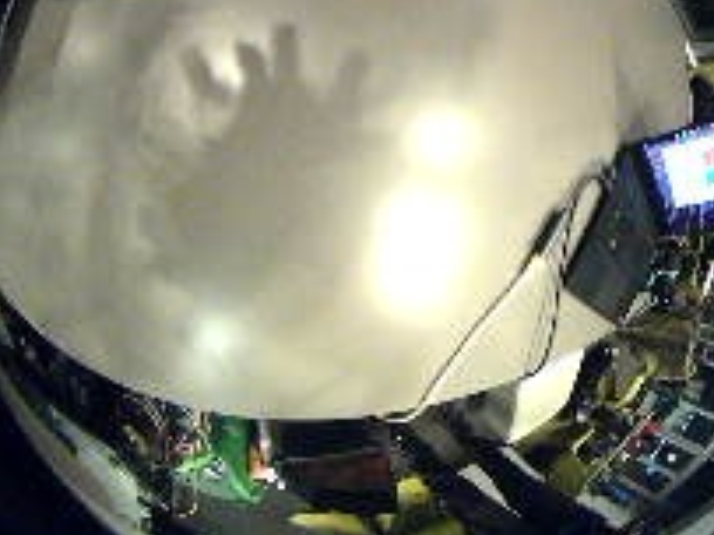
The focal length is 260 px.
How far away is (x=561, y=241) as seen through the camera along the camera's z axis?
0.928 ft

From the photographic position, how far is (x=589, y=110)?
8.39 inches

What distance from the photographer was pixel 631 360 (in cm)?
188.4

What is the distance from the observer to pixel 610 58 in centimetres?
18.2

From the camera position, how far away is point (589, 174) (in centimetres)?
25.4

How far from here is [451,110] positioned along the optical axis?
0.610 feet

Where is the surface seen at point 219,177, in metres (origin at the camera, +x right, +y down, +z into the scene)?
(-0.101, -0.056, 0.178)

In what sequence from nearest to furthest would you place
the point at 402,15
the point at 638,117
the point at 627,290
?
the point at 402,15 < the point at 638,117 < the point at 627,290

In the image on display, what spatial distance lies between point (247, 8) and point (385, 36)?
0.359ft

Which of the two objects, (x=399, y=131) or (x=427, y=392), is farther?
(x=427, y=392)

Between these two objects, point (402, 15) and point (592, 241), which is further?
point (592, 241)

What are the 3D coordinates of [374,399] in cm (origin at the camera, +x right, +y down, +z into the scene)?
(1.3, 14.9, 30.2)

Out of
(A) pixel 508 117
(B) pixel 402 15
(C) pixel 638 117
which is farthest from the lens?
(C) pixel 638 117

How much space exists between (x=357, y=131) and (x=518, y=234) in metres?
0.208

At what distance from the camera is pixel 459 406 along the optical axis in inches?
54.93

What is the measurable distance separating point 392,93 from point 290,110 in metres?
0.080

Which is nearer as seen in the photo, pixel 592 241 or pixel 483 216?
pixel 483 216

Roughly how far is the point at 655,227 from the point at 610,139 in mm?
322

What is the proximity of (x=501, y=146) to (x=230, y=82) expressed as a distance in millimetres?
243

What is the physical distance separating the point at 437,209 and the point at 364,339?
140mm

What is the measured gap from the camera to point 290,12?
0.132m

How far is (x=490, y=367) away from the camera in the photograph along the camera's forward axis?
13.21 inches

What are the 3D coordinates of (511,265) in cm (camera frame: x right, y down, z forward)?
(17.2, 0.8, 27.3)
